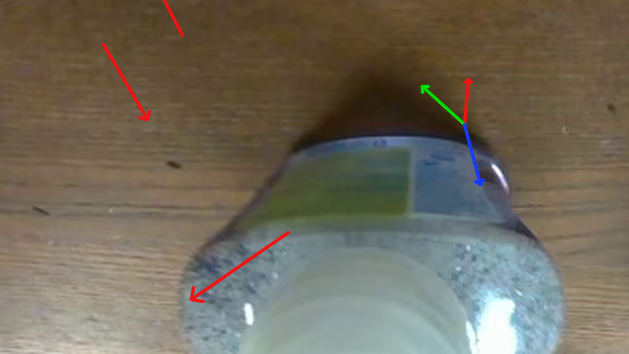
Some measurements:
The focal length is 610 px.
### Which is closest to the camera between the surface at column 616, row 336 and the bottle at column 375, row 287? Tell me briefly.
It looks like the bottle at column 375, row 287 is nearer.

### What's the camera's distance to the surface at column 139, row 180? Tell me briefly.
Looks like 9.3 inches.

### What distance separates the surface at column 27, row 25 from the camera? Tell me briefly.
Around 9.0 inches.

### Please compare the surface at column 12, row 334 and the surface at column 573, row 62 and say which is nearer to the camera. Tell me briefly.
The closer one is the surface at column 573, row 62.

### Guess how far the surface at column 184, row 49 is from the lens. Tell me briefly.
8.7 inches from the camera.

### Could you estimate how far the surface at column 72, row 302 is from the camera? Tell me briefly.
About 10.1 inches from the camera.

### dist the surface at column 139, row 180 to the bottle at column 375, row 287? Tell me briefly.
Somewhere around 5.5 inches.

